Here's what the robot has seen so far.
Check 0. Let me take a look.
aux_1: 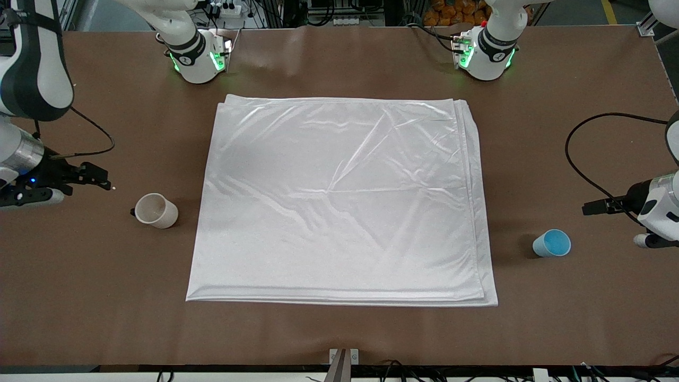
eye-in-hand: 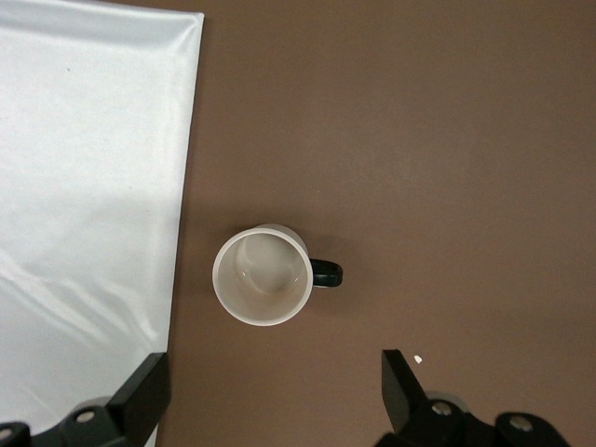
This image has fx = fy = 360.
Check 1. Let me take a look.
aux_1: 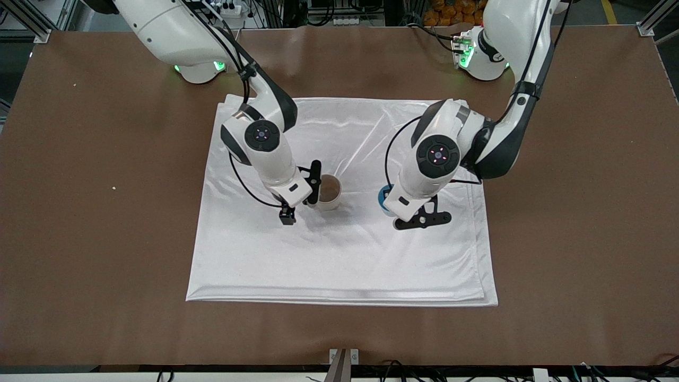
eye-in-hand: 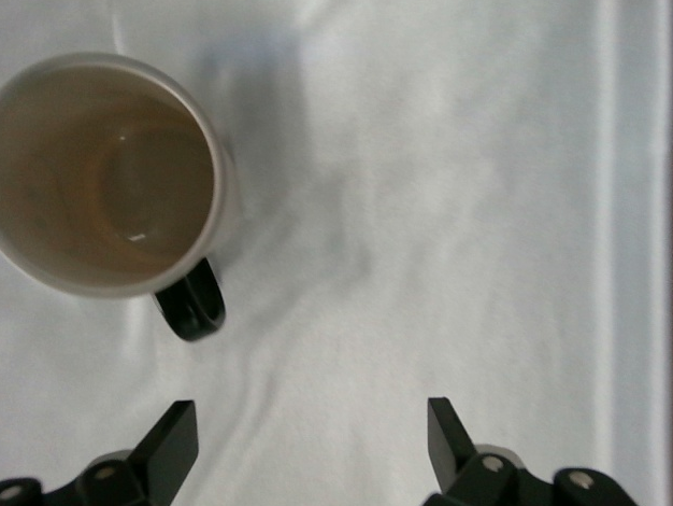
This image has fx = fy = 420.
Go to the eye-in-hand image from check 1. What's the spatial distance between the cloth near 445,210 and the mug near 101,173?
It's about 0.199m.
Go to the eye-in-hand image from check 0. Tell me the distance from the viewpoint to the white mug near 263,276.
The white mug near 263,276 sits about 0.427m away.
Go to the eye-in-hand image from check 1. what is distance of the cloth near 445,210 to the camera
Around 0.259m.
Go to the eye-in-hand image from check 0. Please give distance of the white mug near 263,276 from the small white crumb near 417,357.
Straight line: 0.210m.
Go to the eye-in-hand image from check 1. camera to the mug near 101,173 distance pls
Estimated at 0.226m.
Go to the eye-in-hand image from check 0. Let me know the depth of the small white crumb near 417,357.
About 0.432m from the camera.
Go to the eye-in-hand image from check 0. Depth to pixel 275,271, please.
Depth: 0.426m.
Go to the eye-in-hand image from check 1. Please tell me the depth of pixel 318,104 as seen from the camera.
Its depth is about 0.246m.
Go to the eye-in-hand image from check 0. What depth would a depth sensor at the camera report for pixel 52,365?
Its depth is about 0.445m.
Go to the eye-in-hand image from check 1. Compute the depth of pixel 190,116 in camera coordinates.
Looks like 0.228m.
